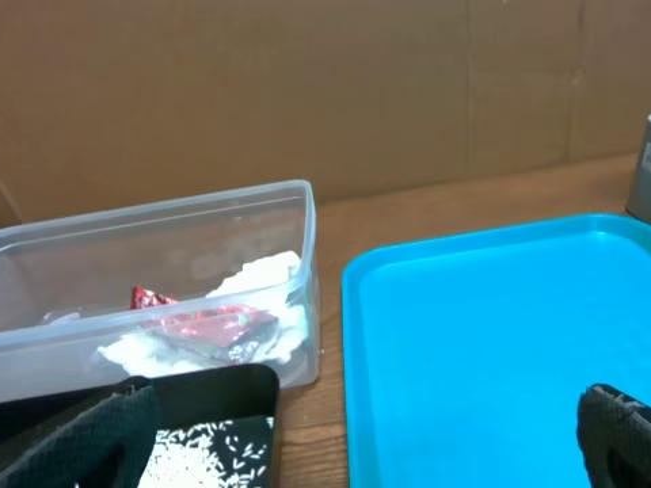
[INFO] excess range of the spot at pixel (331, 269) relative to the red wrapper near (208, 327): 0.189 meters
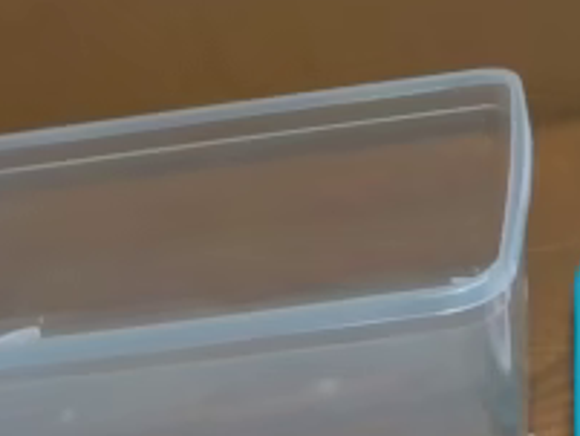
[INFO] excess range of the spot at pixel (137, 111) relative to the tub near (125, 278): 0.198 meters
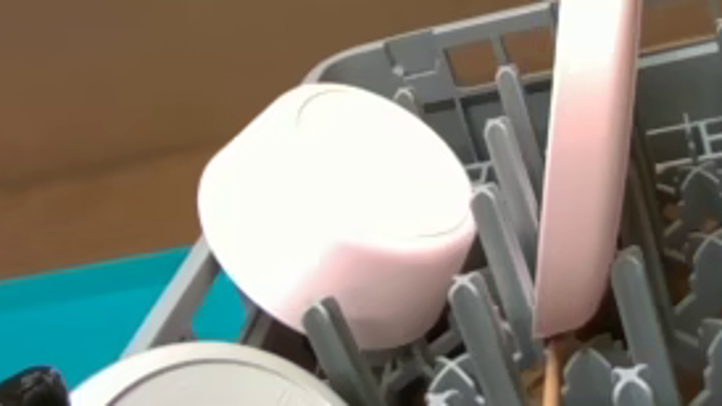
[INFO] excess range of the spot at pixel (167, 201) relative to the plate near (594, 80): 0.444 meters
